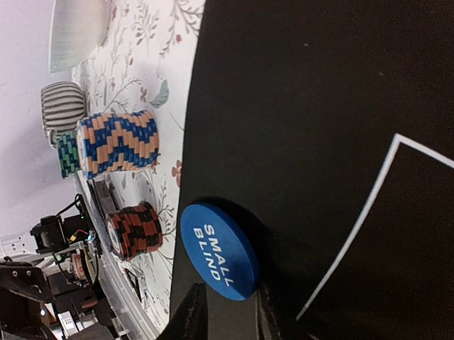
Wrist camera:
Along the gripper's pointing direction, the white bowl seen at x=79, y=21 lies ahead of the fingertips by 16 centimeters.
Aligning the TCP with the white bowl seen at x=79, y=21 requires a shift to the left.
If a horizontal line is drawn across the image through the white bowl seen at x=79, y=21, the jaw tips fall below it.
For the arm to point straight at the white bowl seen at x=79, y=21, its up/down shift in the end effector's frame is 14 centimeters up.
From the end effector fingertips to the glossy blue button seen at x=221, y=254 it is 2 centimeters.
